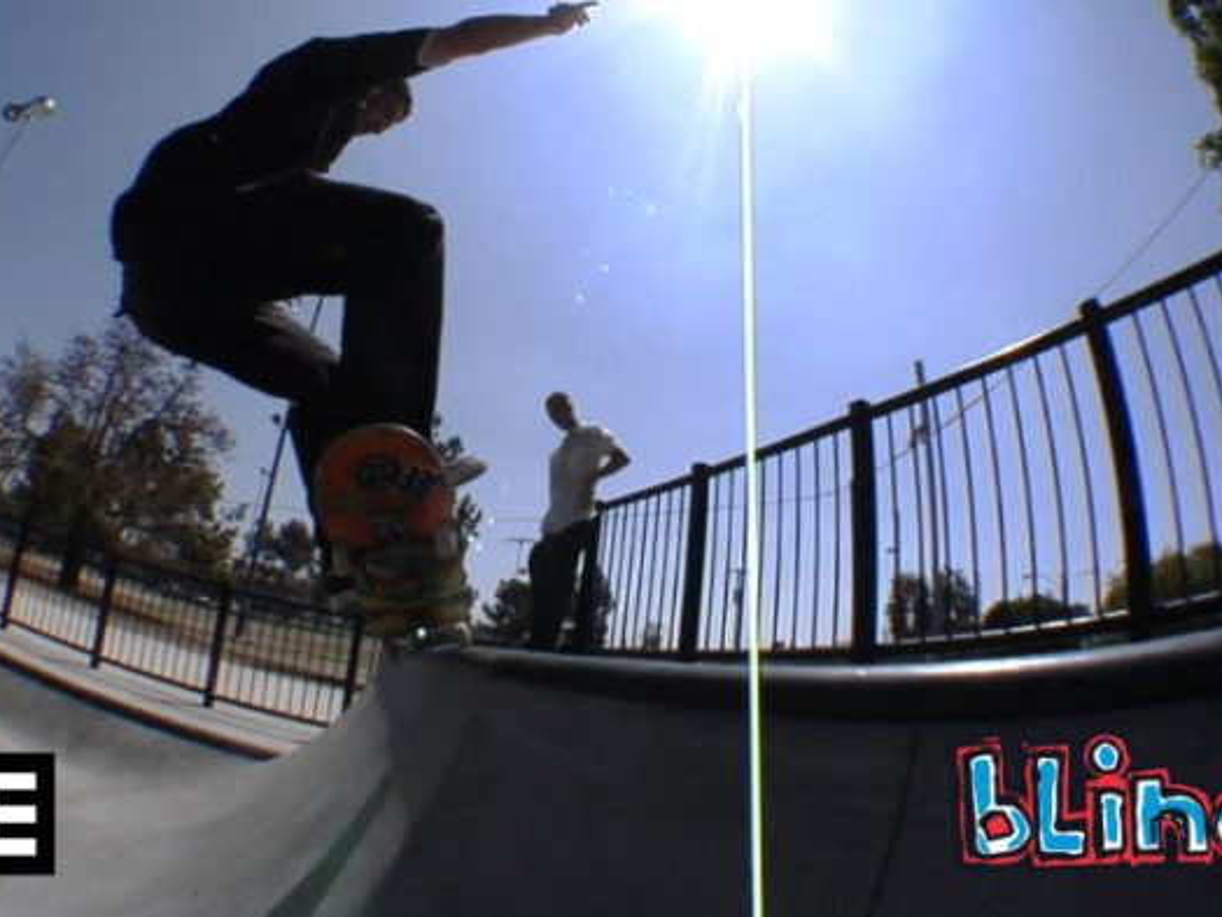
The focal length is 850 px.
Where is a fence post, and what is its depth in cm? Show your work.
Location: (1122, 470)
Endpoints: (1094, 299), (1148, 635)
Size in the image = sqrt((1148 - 1094)^2 + (635 - 299)^2) = 340 px
True size: about 105.8 cm
Depth = focal length * true size / size in the image = 850 * 105.8 / 340 = 264.5 cm
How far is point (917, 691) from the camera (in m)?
0.879
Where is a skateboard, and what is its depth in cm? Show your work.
Location: (395, 535)
Endpoints: (360, 428), (430, 642)
Size in the image = sqrt((430 - 360)^2 + (642 - 428)^2) = 225 px
True size: about 40.2 cm
Depth = focal length * true size / size in the image = 850 * 40.2 / 225 = 151.9 cm
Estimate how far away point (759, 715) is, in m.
0.984
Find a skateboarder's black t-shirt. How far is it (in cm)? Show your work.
Location: (260, 134)
Endpoints: (113, 236), (425, 29)
Size in the image = sqrt((425 - 113)^2 + (236 - 29)^2) = 374 px
True size: about 69.3 cm
Depth = focal length * true size / size in the image = 850 * 69.3 / 374 = 157.5 cm
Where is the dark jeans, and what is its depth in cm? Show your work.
Location: (299, 264)
Endpoints: (131, 264), (434, 339)
Size in the image = sqrt((434 - 131)^2 + (339 - 264)^2) = 312 px
True size: about 58.2 cm
Depth = focal length * true size / size in the image = 850 * 58.2 / 312 = 158.6 cm
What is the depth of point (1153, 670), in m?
0.774
